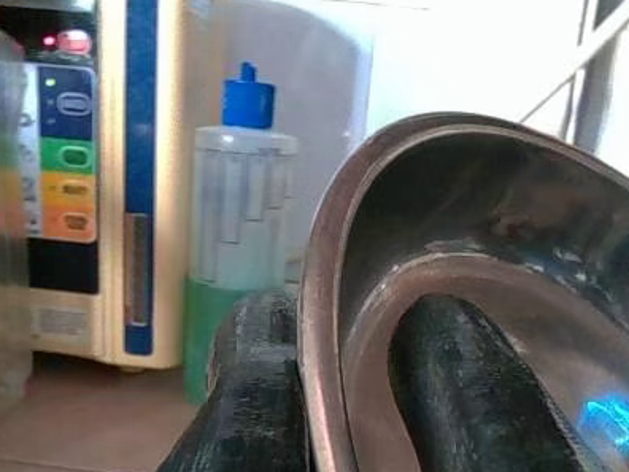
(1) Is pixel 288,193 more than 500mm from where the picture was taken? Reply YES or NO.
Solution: NO
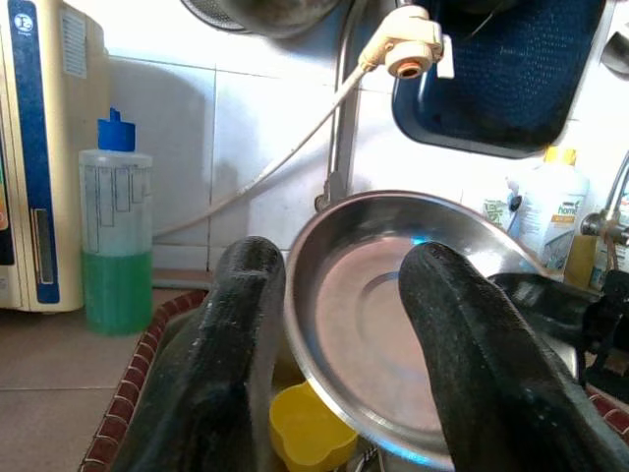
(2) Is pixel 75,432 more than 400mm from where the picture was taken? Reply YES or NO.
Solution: NO
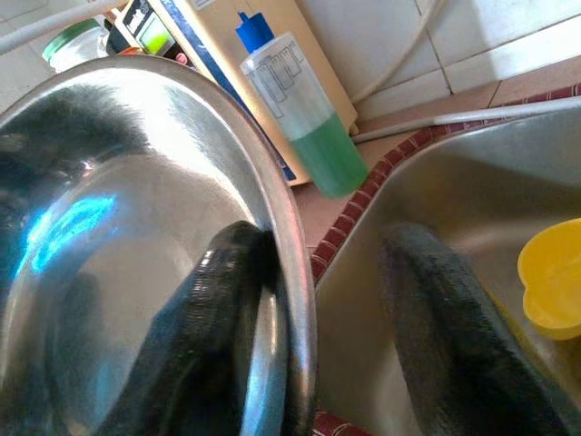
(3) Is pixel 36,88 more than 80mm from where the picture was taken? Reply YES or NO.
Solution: YES
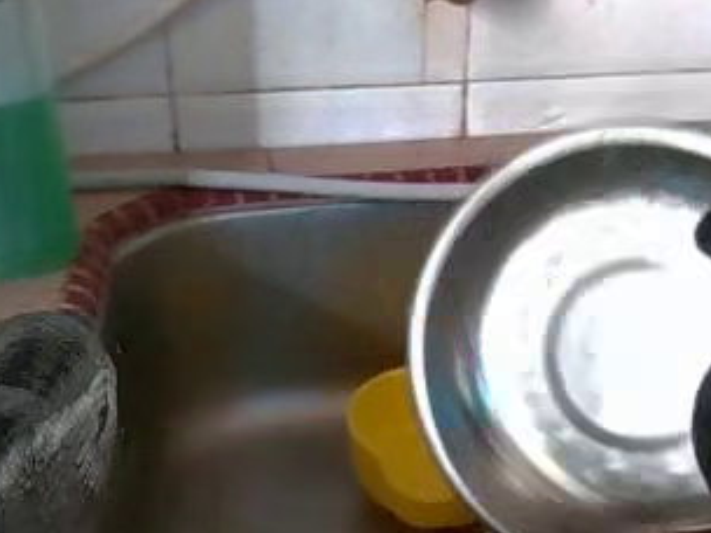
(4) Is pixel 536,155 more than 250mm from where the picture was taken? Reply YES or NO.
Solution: YES
